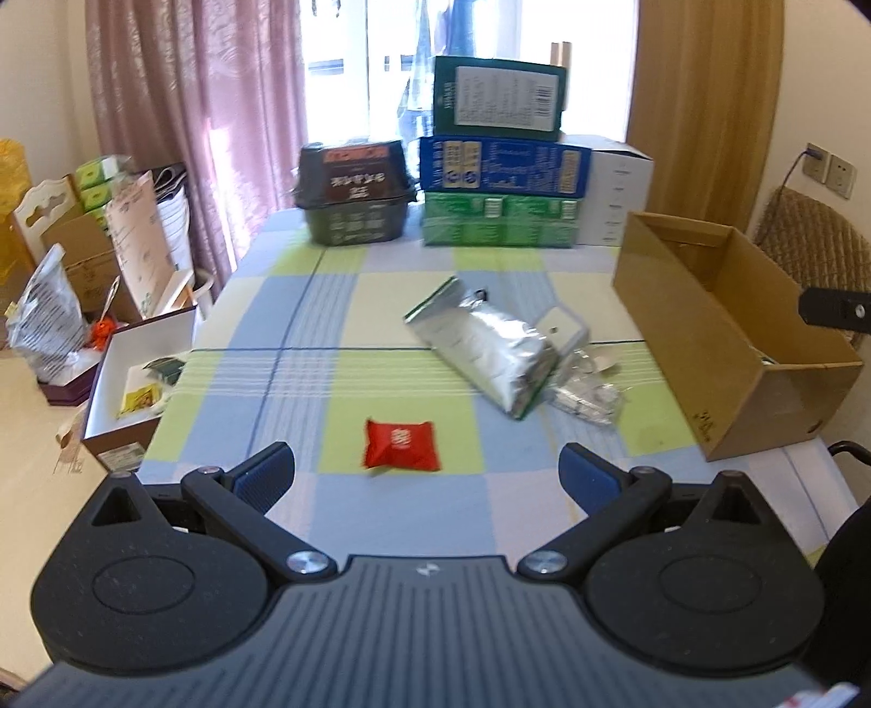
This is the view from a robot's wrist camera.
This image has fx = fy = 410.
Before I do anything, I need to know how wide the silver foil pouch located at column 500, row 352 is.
77 millimeters
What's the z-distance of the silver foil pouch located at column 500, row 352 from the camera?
391 millimeters
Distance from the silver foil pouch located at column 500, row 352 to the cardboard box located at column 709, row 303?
219 millimeters
